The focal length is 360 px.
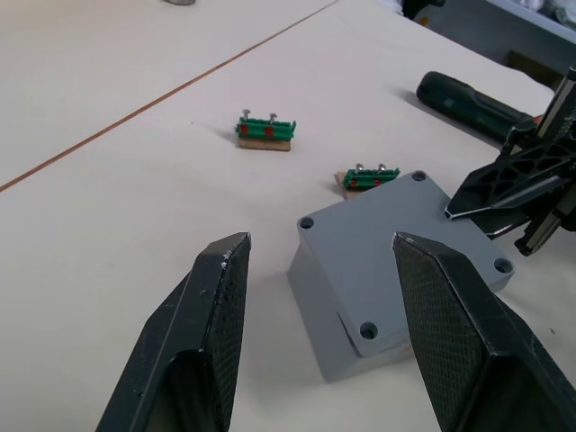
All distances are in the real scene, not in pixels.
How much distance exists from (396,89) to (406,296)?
388 mm

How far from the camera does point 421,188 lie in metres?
0.185

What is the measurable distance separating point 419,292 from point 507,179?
13.3 cm

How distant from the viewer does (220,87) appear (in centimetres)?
32.9

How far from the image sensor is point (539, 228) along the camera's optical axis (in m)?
0.194

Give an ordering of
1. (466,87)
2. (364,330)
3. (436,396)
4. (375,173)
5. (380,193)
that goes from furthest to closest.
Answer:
1. (466,87)
2. (375,173)
3. (380,193)
4. (364,330)
5. (436,396)

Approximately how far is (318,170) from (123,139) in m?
0.151

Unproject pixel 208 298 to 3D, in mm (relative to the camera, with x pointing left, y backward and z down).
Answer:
(15, -65, 15)

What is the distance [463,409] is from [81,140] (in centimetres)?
27.2

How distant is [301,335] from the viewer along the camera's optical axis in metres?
0.197

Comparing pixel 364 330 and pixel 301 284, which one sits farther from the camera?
pixel 301 284

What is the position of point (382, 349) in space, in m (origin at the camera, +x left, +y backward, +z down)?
(-0.041, -0.156, 0.060)

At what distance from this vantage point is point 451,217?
17.0 cm

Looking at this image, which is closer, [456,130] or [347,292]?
[347,292]

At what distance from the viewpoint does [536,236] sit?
197 millimetres

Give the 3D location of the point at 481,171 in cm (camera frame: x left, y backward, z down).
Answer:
(-10.0, -18.1, -2.3)

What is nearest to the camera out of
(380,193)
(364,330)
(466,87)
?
(364,330)

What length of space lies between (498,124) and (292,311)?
1.085 feet

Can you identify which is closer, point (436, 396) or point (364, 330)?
point (436, 396)

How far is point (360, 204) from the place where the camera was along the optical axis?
0.185m

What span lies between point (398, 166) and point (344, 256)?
0.602ft

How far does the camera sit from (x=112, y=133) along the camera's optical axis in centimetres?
25.9

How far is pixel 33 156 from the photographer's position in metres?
0.230
